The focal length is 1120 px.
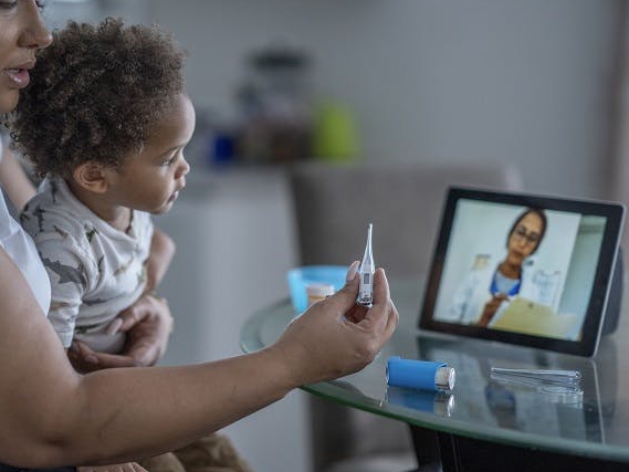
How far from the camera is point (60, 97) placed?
4.02 ft

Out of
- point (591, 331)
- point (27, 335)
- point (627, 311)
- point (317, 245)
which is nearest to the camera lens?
point (27, 335)

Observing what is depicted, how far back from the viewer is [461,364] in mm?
1322

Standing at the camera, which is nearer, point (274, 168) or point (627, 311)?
point (627, 311)

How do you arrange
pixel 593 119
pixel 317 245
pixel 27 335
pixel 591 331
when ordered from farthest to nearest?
1. pixel 593 119
2. pixel 317 245
3. pixel 591 331
4. pixel 27 335

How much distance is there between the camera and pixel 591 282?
1.38m

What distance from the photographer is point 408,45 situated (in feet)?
10.7

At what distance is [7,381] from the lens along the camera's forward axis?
0.98 metres

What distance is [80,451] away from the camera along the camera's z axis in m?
1.02

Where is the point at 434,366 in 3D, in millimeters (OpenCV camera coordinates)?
(129, 139, 1194)

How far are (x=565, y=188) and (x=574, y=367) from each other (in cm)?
181

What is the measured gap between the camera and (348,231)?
2171mm

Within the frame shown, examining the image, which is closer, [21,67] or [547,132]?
[21,67]

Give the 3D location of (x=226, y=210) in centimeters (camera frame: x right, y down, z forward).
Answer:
(-24, -7, 299)

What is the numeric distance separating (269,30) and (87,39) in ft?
7.03

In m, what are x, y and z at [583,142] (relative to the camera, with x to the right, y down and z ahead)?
(0.73, -0.25, 3.02)

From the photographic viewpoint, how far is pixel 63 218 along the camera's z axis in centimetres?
128

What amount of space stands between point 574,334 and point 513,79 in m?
1.85

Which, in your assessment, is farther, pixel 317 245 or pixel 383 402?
pixel 317 245

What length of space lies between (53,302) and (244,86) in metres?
2.16

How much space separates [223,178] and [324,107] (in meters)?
0.46

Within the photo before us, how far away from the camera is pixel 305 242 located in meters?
2.18

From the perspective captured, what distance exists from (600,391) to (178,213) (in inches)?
71.9
